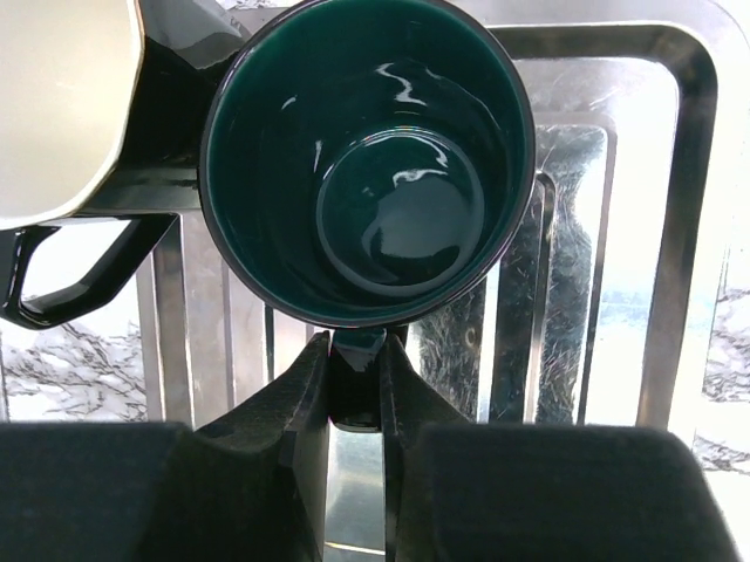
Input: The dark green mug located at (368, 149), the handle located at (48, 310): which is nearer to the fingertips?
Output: the dark green mug
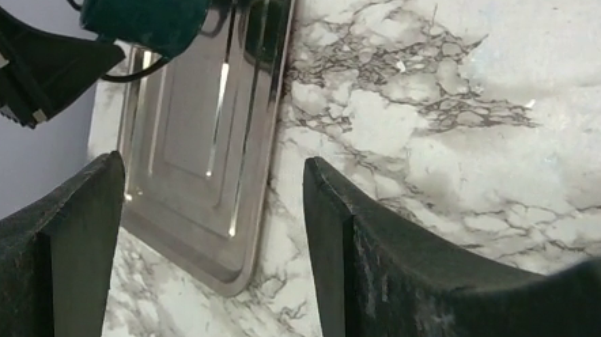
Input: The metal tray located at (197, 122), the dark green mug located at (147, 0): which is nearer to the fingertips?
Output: the dark green mug
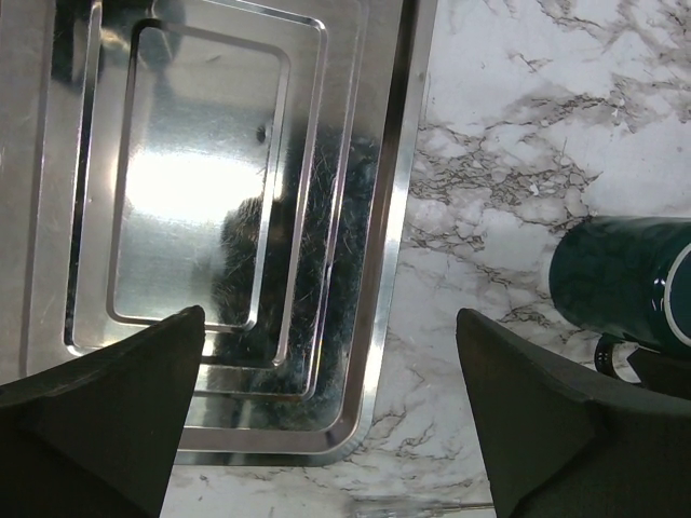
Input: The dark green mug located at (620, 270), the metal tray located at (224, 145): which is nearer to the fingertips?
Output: the metal tray
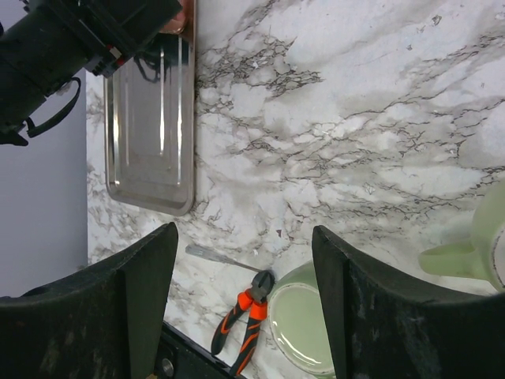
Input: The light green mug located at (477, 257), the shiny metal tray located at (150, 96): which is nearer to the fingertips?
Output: the light green mug
